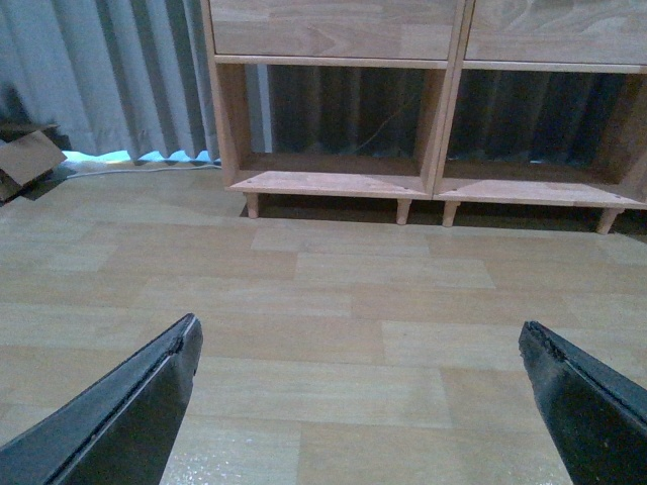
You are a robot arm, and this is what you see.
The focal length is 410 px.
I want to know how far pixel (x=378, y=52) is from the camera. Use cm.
Its depth is about 95.8 cm.
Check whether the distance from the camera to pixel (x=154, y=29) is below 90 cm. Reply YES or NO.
NO
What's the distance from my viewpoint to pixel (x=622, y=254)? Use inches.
Roughly 42.8 in from the viewpoint.
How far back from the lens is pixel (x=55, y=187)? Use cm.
It's about 140.6 cm away.
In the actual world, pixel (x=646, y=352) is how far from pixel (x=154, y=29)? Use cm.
Looks like 164.7 cm.
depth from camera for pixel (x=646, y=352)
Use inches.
30.8 in, roughly.
